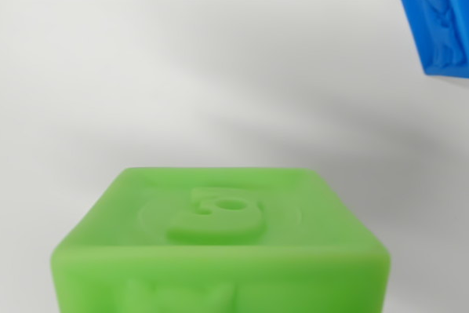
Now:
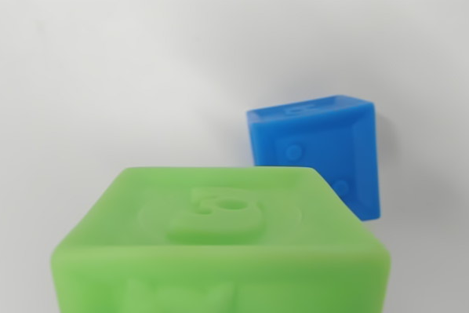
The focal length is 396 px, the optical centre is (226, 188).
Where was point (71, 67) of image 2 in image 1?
out of view
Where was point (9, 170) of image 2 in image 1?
[171, 113]
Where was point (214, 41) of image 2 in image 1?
out of view
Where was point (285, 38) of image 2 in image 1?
out of view
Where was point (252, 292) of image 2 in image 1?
moved
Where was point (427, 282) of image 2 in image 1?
out of view
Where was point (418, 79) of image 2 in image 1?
out of view
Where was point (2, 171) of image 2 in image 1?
[165, 115]
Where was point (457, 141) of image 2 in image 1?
out of view
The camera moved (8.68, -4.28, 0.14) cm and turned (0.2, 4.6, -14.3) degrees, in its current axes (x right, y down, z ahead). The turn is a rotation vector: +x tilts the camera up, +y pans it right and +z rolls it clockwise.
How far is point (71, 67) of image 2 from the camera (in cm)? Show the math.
Match in image 1: out of view, so can't triangulate
Depth by eye ≈ 21.7 cm
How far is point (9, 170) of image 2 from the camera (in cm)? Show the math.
Match in image 1: (171, 113)
Lens distortion: small
With the camera's turn undone = (171, 113) rotated by (-0.2, -4.6, 14.3) degrees = (159, 98)
Parallax in x = 159 - 9 = 150 px
Pixels from centre = 159 - 226 = -67 px
Depth = (focal length * move right - pixels from centre * move ahead) / parallax = (396 * 8.68 - (-67) * 0.14) / 150 = (3437.28 - (-9.38)) / 150 = 3446.66 / 150 = 23.0 cm
